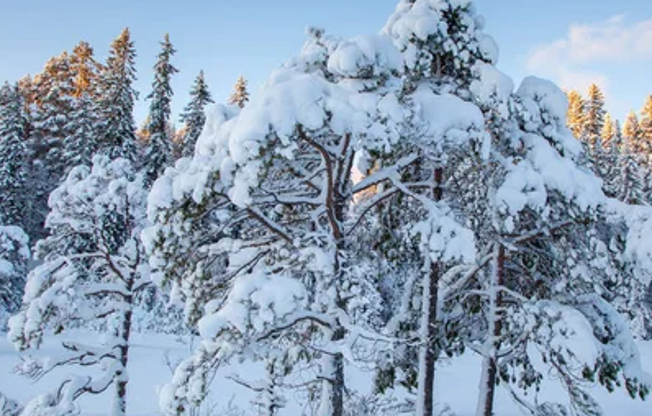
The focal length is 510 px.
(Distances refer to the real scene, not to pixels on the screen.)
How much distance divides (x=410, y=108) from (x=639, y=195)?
29.3 m

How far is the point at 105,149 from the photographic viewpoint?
95.6ft

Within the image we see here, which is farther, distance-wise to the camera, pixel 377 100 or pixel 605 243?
pixel 605 243

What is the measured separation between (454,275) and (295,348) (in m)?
4.19

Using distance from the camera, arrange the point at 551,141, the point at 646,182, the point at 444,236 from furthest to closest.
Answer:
the point at 646,182 → the point at 551,141 → the point at 444,236

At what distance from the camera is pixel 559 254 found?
31.9 feet

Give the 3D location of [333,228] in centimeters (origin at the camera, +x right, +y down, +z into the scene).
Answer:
(13, 34, 834)

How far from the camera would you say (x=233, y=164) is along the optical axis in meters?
7.15

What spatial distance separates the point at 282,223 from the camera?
9310 millimetres

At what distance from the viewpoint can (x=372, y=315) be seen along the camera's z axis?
1090cm

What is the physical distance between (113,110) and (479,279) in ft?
82.1

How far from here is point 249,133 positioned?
6.41 meters

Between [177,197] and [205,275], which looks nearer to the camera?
[177,197]

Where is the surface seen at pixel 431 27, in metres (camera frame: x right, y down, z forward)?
(1.92, -3.28, 9.17)

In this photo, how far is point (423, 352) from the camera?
973 centimetres

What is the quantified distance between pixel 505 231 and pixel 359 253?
10.4 feet

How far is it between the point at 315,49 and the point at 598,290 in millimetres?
7000

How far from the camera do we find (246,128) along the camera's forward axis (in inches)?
254

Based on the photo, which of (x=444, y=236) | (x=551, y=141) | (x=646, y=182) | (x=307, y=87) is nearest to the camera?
(x=307, y=87)

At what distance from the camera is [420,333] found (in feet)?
31.7

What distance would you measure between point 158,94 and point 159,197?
2368 centimetres

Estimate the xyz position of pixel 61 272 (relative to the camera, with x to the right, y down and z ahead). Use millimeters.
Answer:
(-5472, 1349, 10983)
